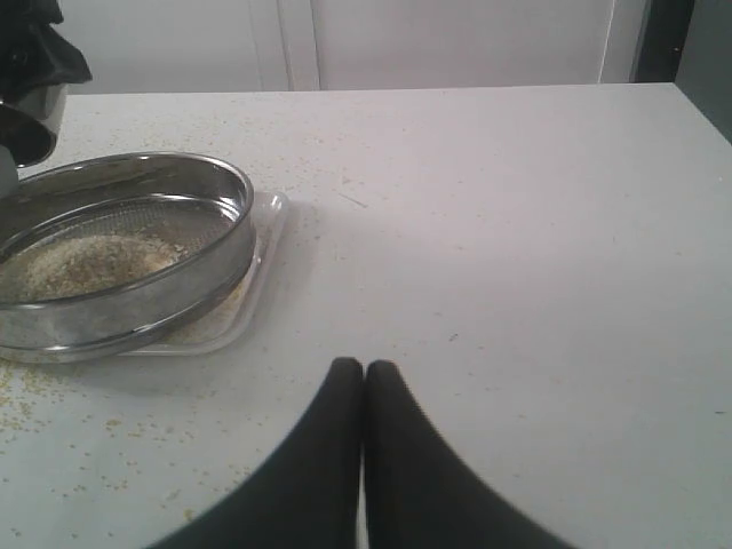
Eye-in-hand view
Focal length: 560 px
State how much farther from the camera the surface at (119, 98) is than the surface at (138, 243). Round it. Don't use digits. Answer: thirty-one centimetres
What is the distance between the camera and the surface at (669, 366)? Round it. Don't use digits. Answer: thirty-three centimetres
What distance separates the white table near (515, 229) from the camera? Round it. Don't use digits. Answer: forty-five centimetres
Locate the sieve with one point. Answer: (173, 292)
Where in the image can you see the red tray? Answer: not in this picture
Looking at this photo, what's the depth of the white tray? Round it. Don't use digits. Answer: forty-four centimetres
